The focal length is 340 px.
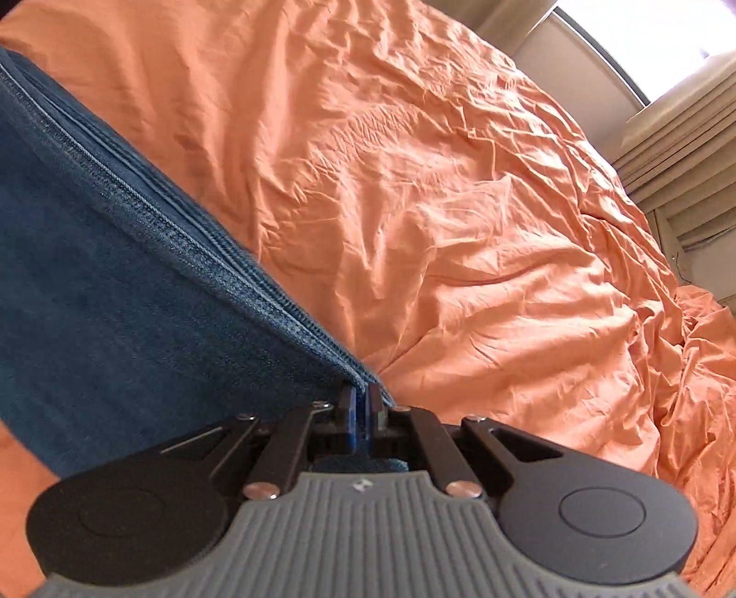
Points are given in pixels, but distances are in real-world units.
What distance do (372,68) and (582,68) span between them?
3.779 feet

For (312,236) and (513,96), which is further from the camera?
(513,96)

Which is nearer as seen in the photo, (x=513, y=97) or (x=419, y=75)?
(x=419, y=75)

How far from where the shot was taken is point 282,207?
251mm

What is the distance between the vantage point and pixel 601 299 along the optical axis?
0.383 meters

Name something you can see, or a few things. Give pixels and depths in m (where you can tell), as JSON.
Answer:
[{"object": "jeans", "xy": [106, 294]}, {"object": "orange bed", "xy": [460, 207], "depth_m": 0.319}]

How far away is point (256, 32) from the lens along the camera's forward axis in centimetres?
30.4

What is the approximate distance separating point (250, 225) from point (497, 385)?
24.2 centimetres

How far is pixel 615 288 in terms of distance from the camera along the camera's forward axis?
411 mm

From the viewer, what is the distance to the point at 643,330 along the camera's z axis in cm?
41.0

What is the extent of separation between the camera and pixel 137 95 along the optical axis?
228mm

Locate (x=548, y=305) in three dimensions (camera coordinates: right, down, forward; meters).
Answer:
(0.202, -0.002, 0.337)

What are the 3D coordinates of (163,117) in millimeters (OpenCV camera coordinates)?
(-177, -168, 233)

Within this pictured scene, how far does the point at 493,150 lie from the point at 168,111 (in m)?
0.369

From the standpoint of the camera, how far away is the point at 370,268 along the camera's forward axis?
0.861 ft

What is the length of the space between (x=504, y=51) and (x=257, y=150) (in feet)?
3.999

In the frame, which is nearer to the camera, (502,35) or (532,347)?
(532,347)

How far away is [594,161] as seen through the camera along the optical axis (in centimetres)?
52.6
